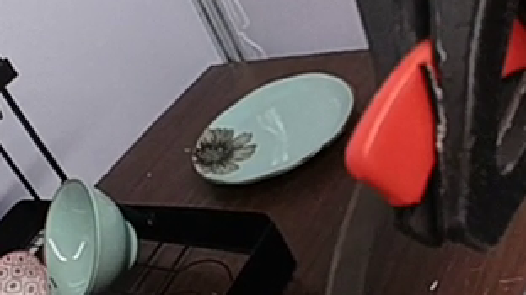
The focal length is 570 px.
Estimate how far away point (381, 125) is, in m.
0.094
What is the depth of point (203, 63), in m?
0.907
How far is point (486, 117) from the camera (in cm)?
9.9
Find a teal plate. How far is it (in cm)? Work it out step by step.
Position in the image: (294, 115)
Endpoints: (200, 174), (347, 85)
Span in pixels = sqrt((347 - 200)^2 + (174 - 85)^2) = 172 px
True span: about 19.5 cm
Depth = focal length * true span / span in pixels = 570 * 19.5 / 172 = 64.6 cm
